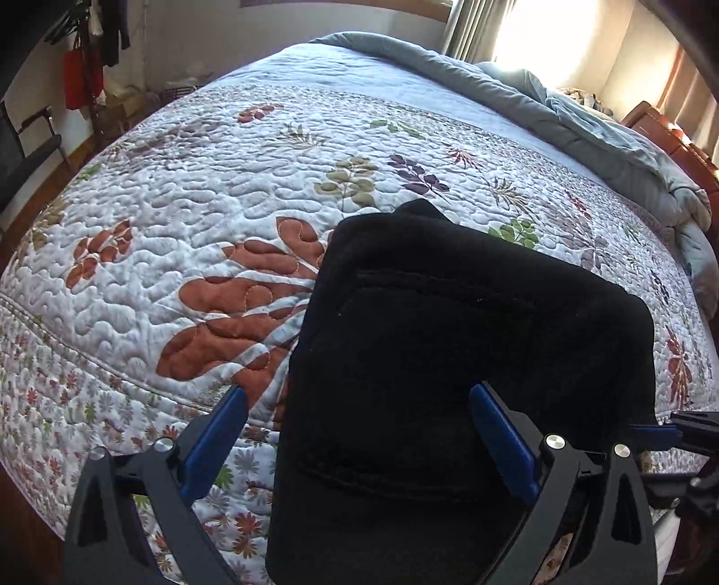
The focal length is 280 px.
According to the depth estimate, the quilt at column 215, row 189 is 20.9 cm from the camera.
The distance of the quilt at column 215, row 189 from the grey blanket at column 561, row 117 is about 102.8 cm.
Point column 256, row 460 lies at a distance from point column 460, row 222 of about 24.9 cm.
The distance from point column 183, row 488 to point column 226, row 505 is 7.1 cm.
